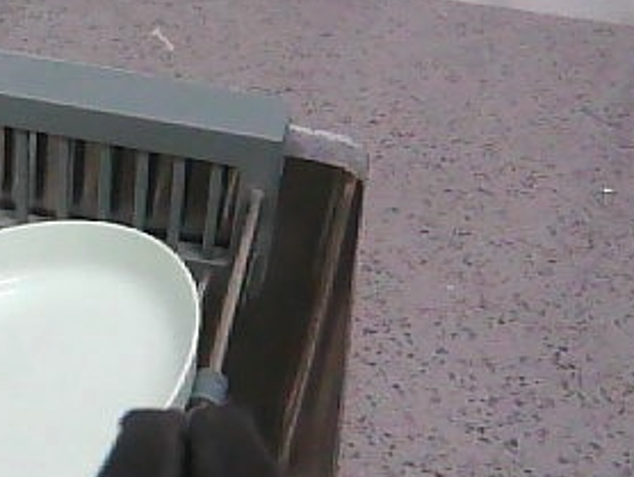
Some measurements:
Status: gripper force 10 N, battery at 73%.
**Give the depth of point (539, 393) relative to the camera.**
36.8 cm

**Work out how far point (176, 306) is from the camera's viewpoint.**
38.0 cm

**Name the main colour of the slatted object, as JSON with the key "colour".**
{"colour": "grey"}

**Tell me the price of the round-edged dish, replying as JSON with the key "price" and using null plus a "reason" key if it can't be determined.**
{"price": null, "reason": "The photo doesn't show what it cost."}

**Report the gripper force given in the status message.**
10 N

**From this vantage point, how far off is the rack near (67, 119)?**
48.0 cm

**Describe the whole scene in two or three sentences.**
A pale, round-edged dish sits beside a grey slatted rack, with dark gripper fingers at the bottom edge of the view. Next to them is a dark brown area with a thin, stick-like object near the dish. The surface around them is pinkish with dark speckles.

